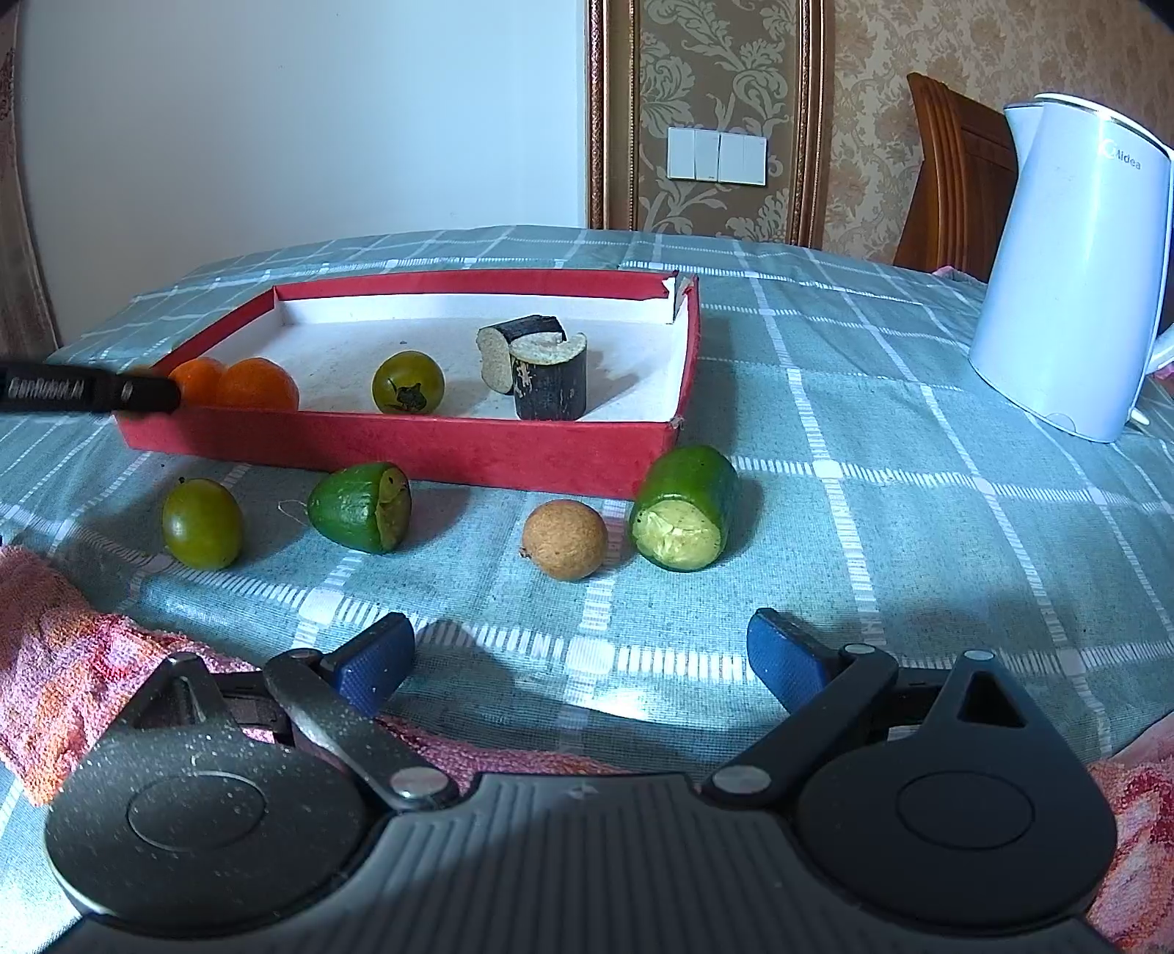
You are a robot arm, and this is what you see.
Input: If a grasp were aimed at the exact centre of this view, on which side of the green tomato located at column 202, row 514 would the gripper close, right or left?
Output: right
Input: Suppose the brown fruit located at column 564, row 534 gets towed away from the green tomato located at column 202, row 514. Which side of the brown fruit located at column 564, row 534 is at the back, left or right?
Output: left
